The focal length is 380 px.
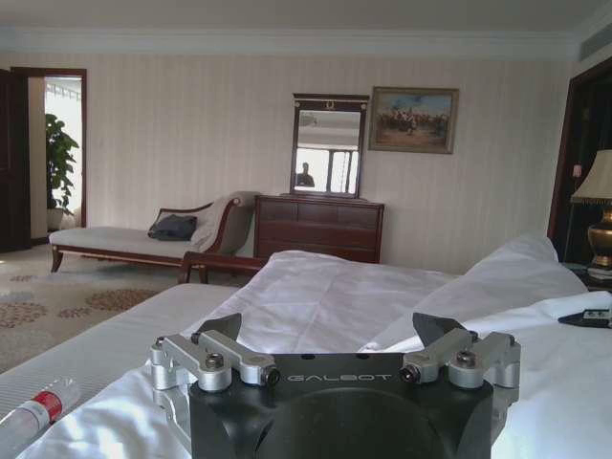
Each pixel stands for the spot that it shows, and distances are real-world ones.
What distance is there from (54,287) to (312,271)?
104.35 inches

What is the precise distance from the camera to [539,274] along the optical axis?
3.653 feet

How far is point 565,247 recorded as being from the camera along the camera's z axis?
3.40 metres

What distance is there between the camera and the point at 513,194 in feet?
11.68

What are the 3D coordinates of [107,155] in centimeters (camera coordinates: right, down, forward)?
(-221.5, -87.5, 414.2)

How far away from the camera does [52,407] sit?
747 mm

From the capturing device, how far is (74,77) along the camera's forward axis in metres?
4.13

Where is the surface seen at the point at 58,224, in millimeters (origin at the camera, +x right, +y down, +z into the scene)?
(-3236, -132, 4855)

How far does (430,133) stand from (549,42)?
4.204 feet

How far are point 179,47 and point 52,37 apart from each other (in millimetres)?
1488

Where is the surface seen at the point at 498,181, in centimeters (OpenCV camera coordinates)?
(181.7, -50.7, 356.8)

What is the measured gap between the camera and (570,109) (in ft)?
10.76

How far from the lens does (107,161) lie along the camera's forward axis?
414.9 centimetres

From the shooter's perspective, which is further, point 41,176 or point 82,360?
point 41,176

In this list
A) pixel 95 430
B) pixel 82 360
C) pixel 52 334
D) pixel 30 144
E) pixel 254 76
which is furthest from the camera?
pixel 30 144

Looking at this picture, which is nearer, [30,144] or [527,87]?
[527,87]

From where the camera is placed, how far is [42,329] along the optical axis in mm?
2291

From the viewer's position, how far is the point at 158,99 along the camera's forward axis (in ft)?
13.07

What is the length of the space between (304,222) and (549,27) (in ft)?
8.95

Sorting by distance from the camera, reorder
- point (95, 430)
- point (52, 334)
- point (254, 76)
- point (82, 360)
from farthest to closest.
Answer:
point (254, 76)
point (52, 334)
point (82, 360)
point (95, 430)

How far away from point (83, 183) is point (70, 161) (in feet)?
2.23

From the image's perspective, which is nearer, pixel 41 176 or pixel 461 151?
pixel 461 151

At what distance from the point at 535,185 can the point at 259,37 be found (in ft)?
9.96
